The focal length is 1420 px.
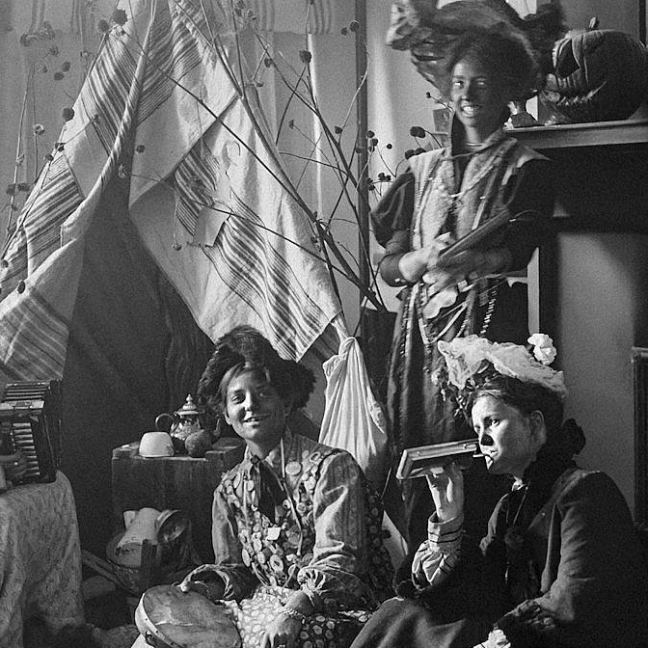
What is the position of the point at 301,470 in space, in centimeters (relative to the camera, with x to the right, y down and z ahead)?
(-4, 29, 280)

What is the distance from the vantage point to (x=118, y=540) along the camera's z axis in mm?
3447

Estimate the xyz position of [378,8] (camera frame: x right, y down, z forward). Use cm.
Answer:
(14, -80, 368)

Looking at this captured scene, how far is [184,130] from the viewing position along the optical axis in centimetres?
357

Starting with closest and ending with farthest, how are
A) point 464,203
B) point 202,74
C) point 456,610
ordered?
point 456,610
point 464,203
point 202,74

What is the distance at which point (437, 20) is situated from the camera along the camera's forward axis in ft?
9.34

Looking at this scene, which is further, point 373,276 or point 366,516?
point 373,276

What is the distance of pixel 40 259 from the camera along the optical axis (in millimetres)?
3553

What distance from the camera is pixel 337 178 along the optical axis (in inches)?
155

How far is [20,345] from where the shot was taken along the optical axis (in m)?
3.52

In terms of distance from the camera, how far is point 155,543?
337 centimetres

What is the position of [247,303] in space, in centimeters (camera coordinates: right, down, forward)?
(-19, -5, 354)

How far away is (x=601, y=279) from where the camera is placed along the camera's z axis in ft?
9.36

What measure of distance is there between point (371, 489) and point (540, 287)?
0.55 metres

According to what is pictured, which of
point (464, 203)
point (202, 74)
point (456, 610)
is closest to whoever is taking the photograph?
point (456, 610)

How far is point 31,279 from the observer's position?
3.52 meters

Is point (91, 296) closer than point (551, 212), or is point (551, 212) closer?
point (551, 212)

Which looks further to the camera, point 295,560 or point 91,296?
point 91,296

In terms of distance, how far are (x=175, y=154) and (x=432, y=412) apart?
102 centimetres

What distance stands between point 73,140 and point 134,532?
38.9 inches

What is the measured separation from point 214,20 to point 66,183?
21.8 inches

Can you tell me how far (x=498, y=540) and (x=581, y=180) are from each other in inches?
30.5

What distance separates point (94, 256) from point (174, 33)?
2.04 ft
